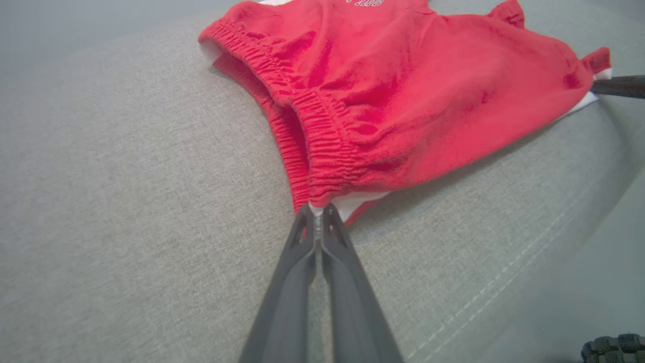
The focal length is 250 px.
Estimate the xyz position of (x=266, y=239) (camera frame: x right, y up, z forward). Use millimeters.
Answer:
(-27, -23, 122)

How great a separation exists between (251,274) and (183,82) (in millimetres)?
162

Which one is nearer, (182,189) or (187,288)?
(187,288)

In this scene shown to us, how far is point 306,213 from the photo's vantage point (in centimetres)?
9.6

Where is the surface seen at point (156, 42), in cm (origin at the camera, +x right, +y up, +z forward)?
(-16.8, 15.3, 24.5)

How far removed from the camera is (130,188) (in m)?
0.13

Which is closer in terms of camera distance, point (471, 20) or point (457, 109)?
point (457, 109)

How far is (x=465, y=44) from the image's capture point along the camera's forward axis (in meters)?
0.20

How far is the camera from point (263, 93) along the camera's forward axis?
0.551ft

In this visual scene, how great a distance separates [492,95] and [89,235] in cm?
25.2

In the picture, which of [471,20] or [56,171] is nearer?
[56,171]

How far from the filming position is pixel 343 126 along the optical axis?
11.2 cm

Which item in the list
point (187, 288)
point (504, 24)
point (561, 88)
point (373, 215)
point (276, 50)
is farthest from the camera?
point (504, 24)

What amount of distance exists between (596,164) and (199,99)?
0.28 metres

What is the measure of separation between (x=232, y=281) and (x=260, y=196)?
4.4 cm

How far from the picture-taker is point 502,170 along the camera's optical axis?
0.495 feet

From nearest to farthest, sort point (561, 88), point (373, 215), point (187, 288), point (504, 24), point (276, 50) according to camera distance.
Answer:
point (187, 288)
point (373, 215)
point (276, 50)
point (561, 88)
point (504, 24)

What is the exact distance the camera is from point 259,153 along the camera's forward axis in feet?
0.48

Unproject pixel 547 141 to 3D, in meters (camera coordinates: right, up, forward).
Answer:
(0.157, 0.035, 0.166)

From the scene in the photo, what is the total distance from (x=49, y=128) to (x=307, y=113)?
191mm

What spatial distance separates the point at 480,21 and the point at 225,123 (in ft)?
0.77

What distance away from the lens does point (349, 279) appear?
0.226ft

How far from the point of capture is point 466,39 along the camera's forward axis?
200 millimetres
